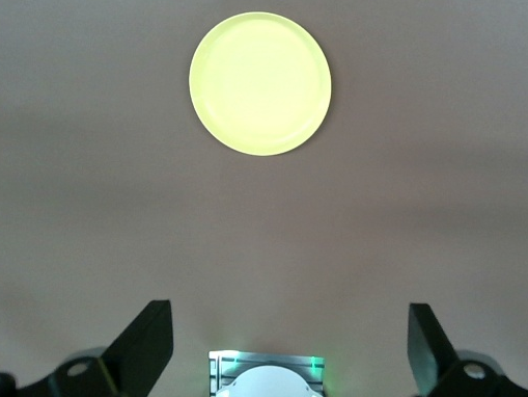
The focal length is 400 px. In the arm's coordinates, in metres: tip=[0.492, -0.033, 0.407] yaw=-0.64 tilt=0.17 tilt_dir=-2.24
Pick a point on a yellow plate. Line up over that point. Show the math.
Yellow plate: at (259, 72)
Spot straight below the gripper: (311, 128)
Gap right in the picture ~ -0.067 m
Gap up in the picture ~ 0.075 m
Picture right, in the arm's axes = (cos(yaw), sin(yaw)) = (cos(-0.64), sin(-0.64)) = (0.802, -0.597)
Picture up, in the arm's axes = (-sin(yaw), cos(yaw)) = (0.597, 0.802)
Move = gap right * picture right + gap up * picture up = -0.067 * (0.802, -0.597) + 0.075 * (0.597, 0.802) = (-0.009, 0.100) m
New position = tip + move = (0.492, -0.033) + (-0.009, 0.100) = (0.483, 0.067) m
Distance to move = sqrt((-0.009)**2 + 0.100**2) = 0.100 m
Lined up before the move (within 0.02 m)? 0.100 >= 0.02, so no
